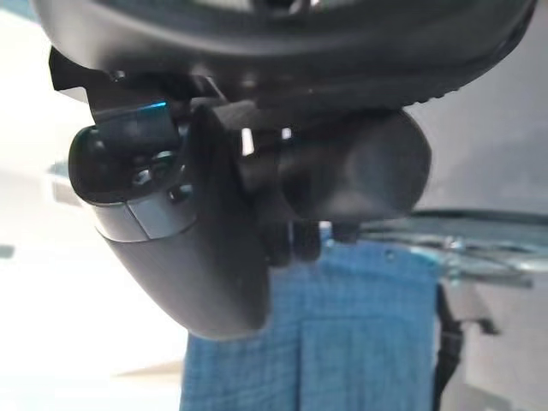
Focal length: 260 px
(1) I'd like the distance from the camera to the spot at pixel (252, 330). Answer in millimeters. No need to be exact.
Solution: 99 mm.
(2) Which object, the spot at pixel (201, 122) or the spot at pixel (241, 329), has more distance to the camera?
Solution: The spot at pixel (241, 329).
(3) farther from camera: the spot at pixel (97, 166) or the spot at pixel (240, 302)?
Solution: The spot at pixel (240, 302).
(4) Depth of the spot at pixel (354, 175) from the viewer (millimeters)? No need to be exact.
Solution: 64 mm.
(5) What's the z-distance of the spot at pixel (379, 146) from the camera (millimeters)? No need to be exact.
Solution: 64 mm.
